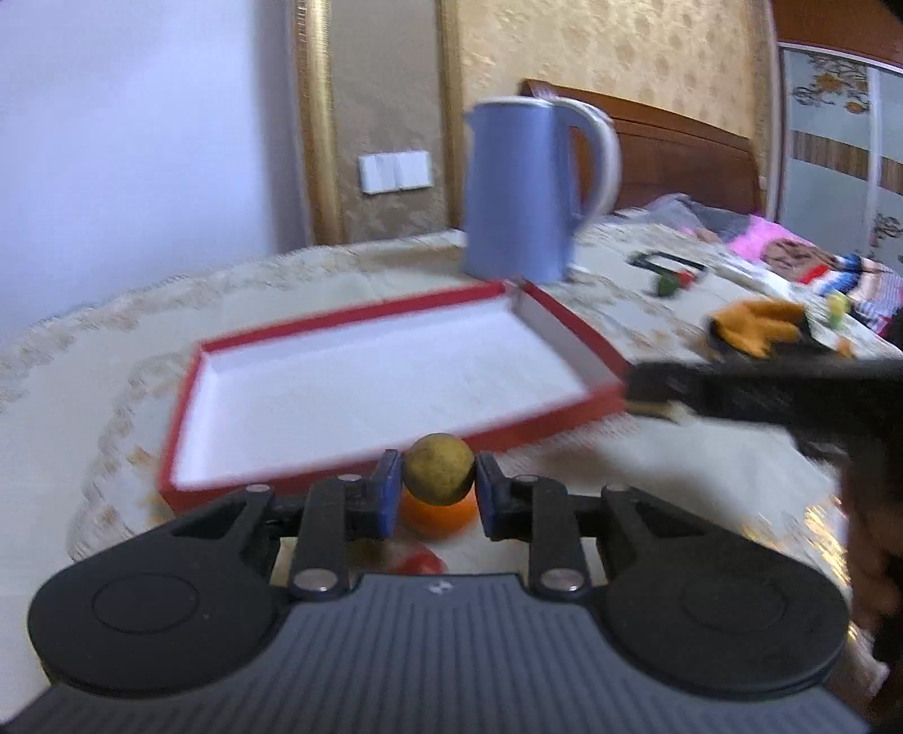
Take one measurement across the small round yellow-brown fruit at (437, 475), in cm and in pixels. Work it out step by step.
Physical span ≈ 2.4 cm
Opposite edges: (435, 504), (442, 434)
Span in the image = √((442 - 435)² + (504 - 434)²) = 70 px
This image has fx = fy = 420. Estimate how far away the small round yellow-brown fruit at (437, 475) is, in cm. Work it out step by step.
Distance from the camera = focal length × physical span / span in the image = 420 × 2.4 / 70 = 14.4 cm
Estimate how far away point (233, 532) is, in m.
0.071
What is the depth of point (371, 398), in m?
0.310
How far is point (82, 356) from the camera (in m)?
0.396
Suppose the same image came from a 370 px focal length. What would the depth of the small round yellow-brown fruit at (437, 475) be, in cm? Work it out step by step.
Distance from the camera = focal length × physical span / span in the image = 370 × 2.4 / 70 = 12.7 cm
